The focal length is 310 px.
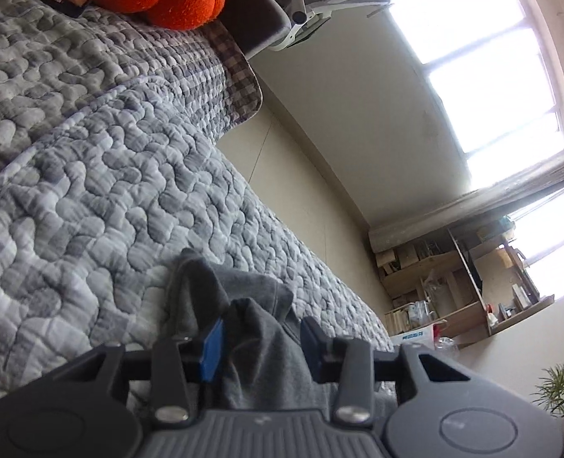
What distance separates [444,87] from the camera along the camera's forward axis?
1895 mm

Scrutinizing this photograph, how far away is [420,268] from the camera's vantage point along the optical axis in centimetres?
232.8

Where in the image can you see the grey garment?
[261,357]

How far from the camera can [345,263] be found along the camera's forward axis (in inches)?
73.44

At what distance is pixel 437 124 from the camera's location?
2048 mm

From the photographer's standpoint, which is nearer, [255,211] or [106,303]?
[106,303]

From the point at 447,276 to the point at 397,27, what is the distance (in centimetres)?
196.3

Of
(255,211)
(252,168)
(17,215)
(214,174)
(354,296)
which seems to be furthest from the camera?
(252,168)

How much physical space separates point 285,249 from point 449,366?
9.43 inches

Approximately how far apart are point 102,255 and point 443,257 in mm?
2564

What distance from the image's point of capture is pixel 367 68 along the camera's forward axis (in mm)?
1880

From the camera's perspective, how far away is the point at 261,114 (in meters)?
1.841

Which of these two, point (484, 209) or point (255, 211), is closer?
point (255, 211)

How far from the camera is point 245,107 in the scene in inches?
22.80

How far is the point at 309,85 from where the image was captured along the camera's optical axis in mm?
1987

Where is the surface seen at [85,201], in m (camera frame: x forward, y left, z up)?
(0.139, 0.102, 0.016)

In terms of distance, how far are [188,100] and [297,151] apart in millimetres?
1791

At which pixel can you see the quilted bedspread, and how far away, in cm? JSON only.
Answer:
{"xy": [71, 191], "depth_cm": 13.4}

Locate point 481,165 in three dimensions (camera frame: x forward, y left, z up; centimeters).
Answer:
(218.0, -167.8, 56.4)
